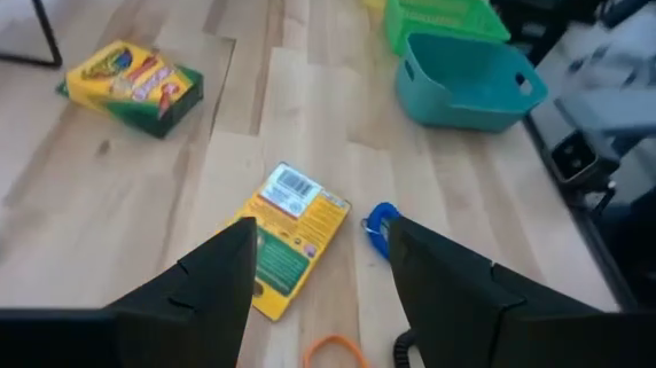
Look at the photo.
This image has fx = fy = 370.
Exceeds 20 cm in width: the yellow-and-green cardboard crayon box seen at (130,85)? Write 1 for yes and 0 for no.
Answer:
0
Depth estimate for the yellow-and-green cardboard crayon box seen at (130,85), please.
Answer:
32.9 cm
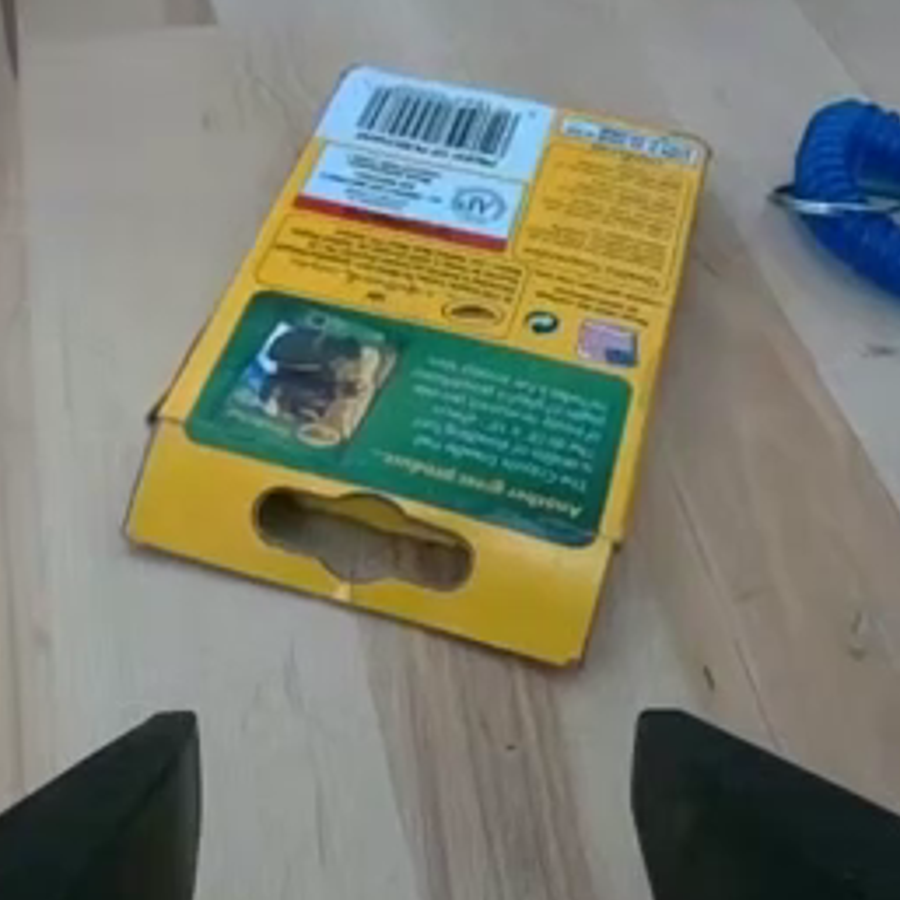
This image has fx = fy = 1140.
Exceeds 3 cm in width: the narrow yellow crayon box seen at (407,397)? Write 1 for yes and 0 for no.
Answer:
1
Depth estimate for the narrow yellow crayon box seen at (407,397), please.
Answer:
17.2 cm
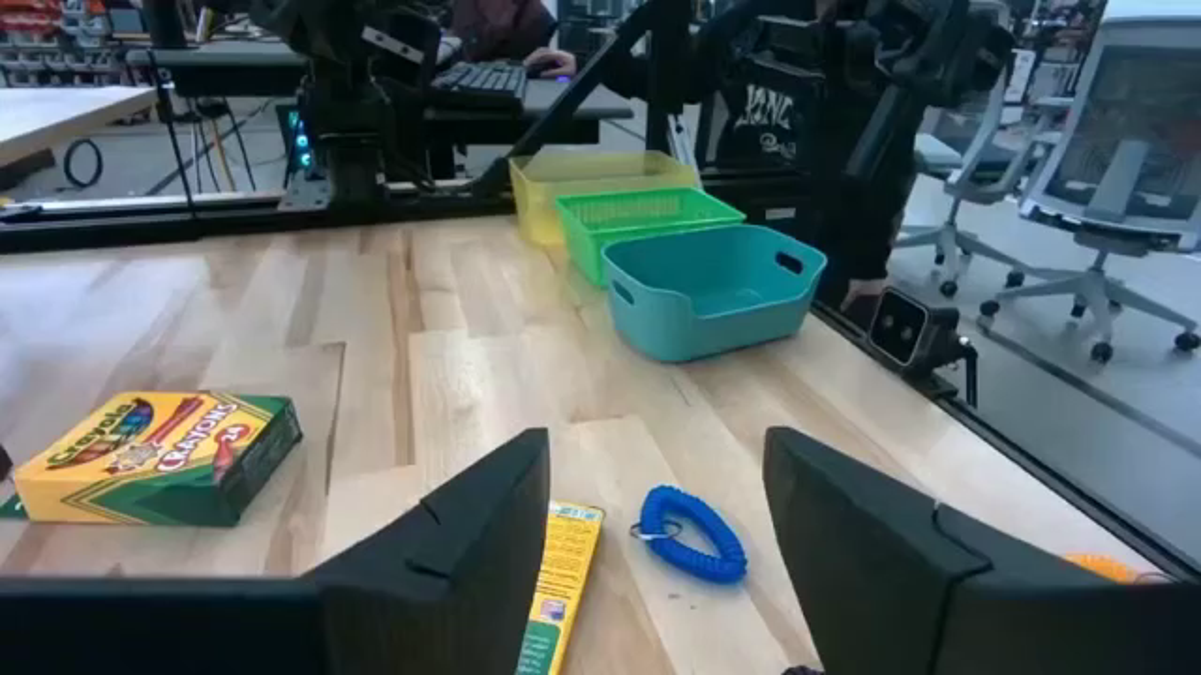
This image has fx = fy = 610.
Exceeds 10 cm in width: the teal tray seen at (710,287)? Write 1 for yes and 0 for no.
Answer:
1
Depth estimate for the larger yellow-and-green crayon box seen at (169,458), please.
Answer:
28.8 cm
